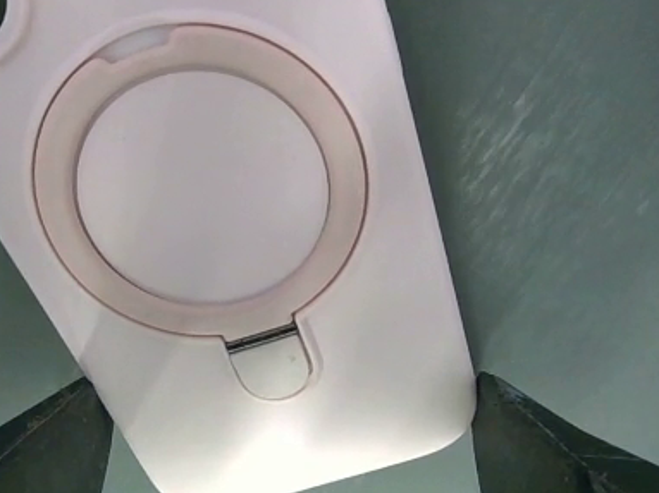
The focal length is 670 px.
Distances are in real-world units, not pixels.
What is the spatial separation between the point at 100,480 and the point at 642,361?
12.2cm

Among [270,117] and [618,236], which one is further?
[618,236]

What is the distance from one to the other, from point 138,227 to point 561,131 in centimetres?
7.8

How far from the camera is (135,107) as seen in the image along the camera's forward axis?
10.3 centimetres

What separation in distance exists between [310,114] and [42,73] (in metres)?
0.040

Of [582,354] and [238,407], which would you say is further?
[582,354]

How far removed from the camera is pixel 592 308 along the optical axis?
146 millimetres

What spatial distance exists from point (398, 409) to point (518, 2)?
7.6cm

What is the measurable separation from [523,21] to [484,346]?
0.067m

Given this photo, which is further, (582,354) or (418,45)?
(582,354)

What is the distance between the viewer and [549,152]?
129mm

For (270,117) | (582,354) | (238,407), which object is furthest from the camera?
(582,354)

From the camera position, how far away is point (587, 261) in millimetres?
141

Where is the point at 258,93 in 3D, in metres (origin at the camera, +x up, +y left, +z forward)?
(0.023, 0.011, 0.104)

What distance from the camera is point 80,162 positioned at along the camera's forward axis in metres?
0.105

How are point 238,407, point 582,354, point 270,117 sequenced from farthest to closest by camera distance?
point 582,354, point 238,407, point 270,117

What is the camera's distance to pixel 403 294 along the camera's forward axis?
0.123 m

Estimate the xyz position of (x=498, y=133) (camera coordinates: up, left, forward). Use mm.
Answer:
(20, -30, 126)

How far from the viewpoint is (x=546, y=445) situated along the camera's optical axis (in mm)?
103

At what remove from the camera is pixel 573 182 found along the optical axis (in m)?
0.132

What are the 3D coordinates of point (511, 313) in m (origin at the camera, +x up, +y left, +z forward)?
(-0.015, -0.039, 0.145)

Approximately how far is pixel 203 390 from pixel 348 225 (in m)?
0.042

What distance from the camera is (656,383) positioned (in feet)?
0.518
